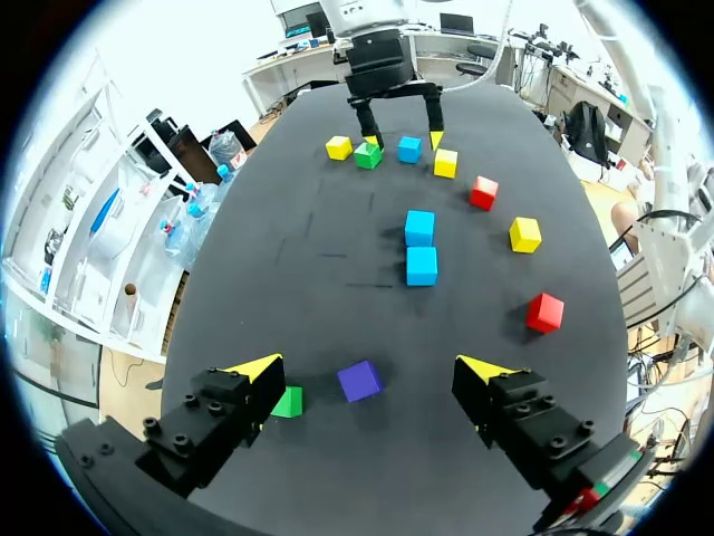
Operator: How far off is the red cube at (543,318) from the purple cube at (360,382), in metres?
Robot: 0.185 metres
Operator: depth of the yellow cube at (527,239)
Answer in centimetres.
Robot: 21.9 centimetres
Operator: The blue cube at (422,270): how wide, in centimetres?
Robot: 3.0 centimetres
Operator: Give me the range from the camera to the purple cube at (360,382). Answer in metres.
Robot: 0.188 metres
